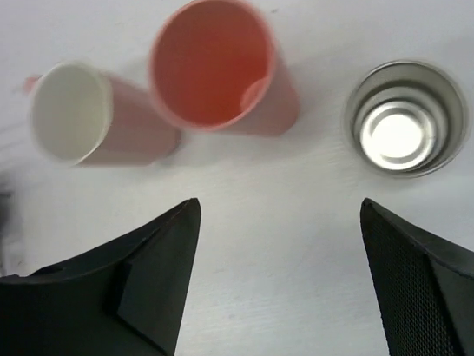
Query: If you push the small metal cup at column 406, row 118 sideways from its left side, as seen from the camera, does it move away from the gripper or toward the gripper?
1) toward the gripper 2) away from the gripper
Result: 2)
Query: To crop the beige cup at column 89, row 118 out of this picture while leaving the small metal cup at column 406, row 118 in, which edge, right or left, should the crop come from?
1) left 2) right
Result: 1)
Query: If you cut the picture in two and binned the half without the beige cup at column 89, row 118, which half, left or right, did you bin?
1) left 2) right
Result: 2)
